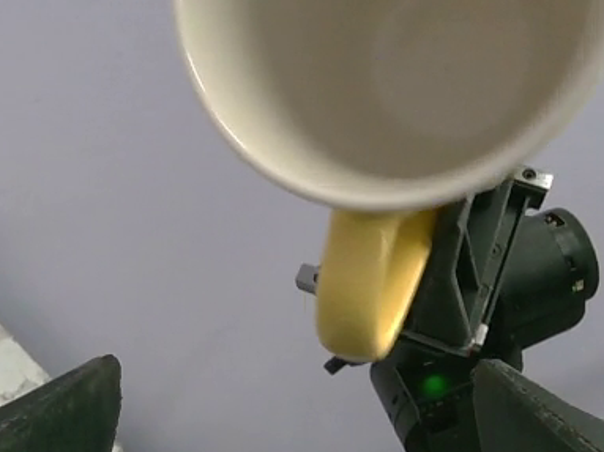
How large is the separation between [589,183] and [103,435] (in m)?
0.659

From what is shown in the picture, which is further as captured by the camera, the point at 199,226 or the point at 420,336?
the point at 199,226

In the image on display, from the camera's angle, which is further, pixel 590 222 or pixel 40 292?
pixel 40 292

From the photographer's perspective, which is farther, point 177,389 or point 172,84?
point 177,389

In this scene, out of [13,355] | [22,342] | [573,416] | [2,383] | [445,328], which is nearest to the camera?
[573,416]

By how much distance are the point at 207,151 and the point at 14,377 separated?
32.4cm

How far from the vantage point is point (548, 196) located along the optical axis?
683 mm

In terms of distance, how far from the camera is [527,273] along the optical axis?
12.71 inches

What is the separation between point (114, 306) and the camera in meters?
0.737

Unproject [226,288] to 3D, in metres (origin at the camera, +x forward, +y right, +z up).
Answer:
(0.727, -0.089, -0.075)

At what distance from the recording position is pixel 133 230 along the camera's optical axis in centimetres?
72.2

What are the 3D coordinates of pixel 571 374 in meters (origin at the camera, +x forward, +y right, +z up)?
(0.716, 0.325, -0.178)

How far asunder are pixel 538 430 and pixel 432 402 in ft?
0.789

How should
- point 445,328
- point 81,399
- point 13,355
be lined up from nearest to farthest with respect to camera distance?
1. point 81,399
2. point 445,328
3. point 13,355

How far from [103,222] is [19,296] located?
140mm

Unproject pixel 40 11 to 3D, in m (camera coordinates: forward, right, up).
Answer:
(0.690, -0.277, 0.225)

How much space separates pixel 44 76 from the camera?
700mm

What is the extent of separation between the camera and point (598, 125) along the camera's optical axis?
666mm

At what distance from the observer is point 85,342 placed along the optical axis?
746 millimetres

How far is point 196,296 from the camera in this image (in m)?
0.731

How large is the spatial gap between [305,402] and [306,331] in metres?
0.092

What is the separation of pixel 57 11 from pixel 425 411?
1.923 feet

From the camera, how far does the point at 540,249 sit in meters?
0.326
